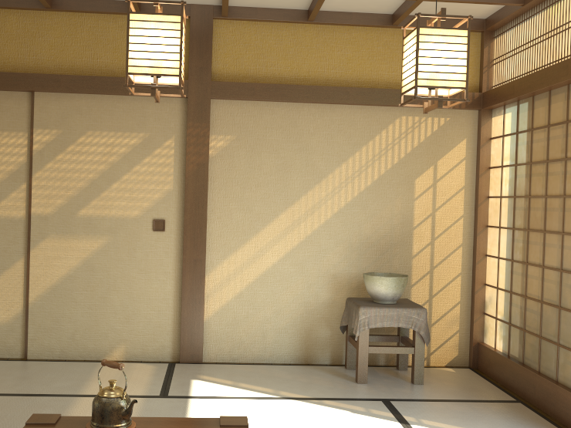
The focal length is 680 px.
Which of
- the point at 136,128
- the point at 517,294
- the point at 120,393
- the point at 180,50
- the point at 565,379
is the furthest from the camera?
the point at 136,128

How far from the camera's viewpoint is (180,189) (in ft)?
18.8

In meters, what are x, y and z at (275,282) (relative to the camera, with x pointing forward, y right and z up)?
(5.84, -0.09, -0.59)

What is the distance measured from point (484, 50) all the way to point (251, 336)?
315 centimetres

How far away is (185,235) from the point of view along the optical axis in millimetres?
5678

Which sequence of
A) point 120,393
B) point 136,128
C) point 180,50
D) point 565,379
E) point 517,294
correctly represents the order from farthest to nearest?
point 136,128 > point 517,294 > point 565,379 > point 120,393 > point 180,50

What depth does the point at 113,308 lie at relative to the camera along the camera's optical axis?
5.71 meters

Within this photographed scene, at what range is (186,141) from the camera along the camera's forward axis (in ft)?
18.8

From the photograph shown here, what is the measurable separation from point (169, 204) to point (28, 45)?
5.77 ft

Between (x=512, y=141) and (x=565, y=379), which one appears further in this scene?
(x=512, y=141)

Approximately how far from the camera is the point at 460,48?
282cm

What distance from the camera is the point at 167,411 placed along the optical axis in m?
4.39

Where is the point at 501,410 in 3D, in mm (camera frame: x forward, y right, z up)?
(4719, 1471, -1339)

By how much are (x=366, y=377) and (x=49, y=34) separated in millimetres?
3774

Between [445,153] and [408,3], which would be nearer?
[408,3]

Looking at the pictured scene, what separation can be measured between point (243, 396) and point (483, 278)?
242 centimetres

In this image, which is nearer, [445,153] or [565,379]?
[565,379]

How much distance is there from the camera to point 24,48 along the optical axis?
18.3 ft

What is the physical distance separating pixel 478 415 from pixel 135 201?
3127 millimetres

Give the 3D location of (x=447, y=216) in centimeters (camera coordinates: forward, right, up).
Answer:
(598, 140, -2)

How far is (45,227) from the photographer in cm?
564

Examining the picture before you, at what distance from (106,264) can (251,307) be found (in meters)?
1.27

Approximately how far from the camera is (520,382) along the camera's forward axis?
5.12 meters
